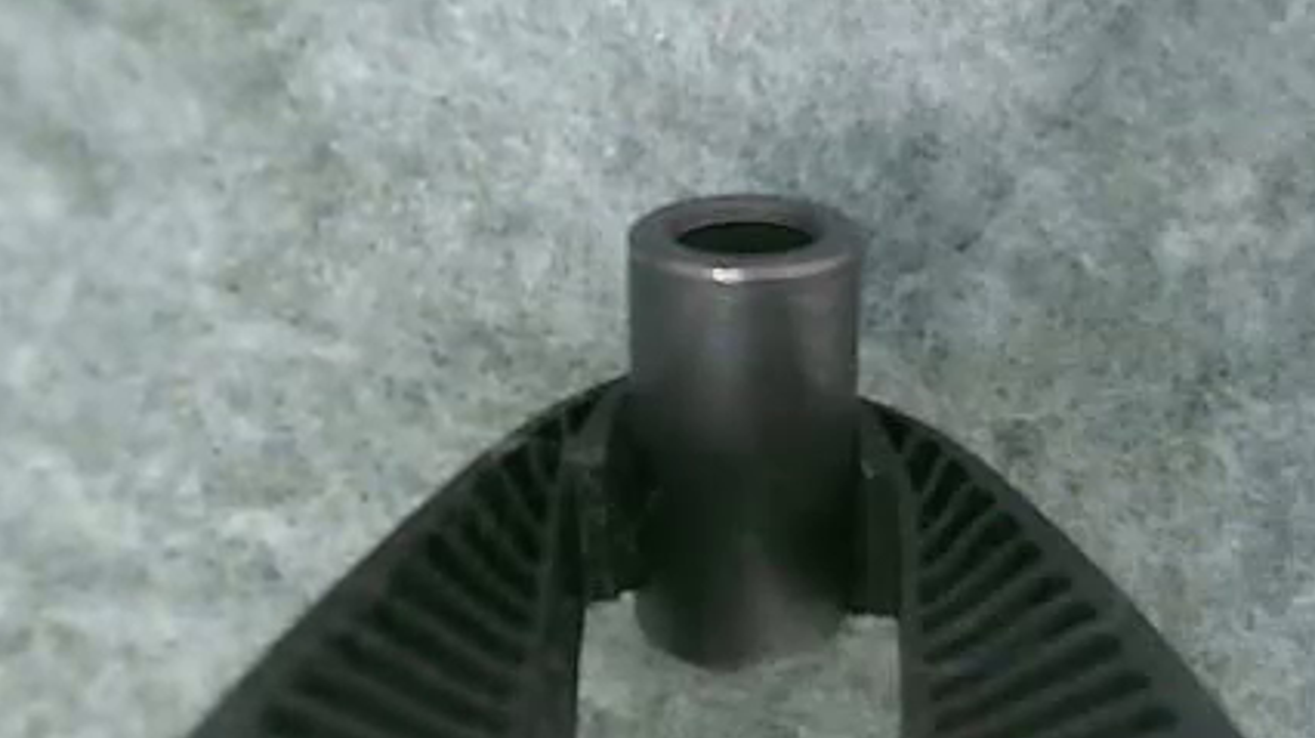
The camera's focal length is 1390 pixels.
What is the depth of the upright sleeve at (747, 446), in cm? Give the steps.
Actual size ≈ 3.9 cm
Edges: (747, 196), (747, 665)
Size in the image = 665 - 196 = 469 px
Depth = focal length * actual size / size in the image = 1390 * 3.9 / 469 = 11.6 cm
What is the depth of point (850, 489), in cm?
11.9
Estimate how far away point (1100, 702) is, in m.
0.090
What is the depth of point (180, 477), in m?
0.127
